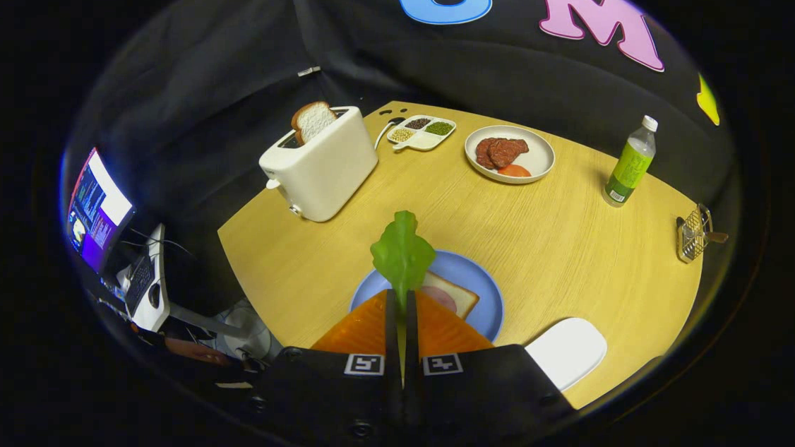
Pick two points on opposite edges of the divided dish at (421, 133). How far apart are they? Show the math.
True size ≈ 17.4 cm
Opposite edges: (387, 133), (452, 133)
Apparent size = 452 - 387 = 65 px
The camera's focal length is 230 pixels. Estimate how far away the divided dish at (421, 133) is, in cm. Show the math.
Distance from the camera = focal length · true size / apparent size = 230 · 17.4 / 65 = 61.6 cm
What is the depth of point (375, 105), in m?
0.941
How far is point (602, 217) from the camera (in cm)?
31.6
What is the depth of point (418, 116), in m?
0.659
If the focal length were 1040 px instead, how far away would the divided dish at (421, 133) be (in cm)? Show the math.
Distance from the camera = focal length · true size / apparent size = 1040 · 17.4 / 65 = 278.4 cm
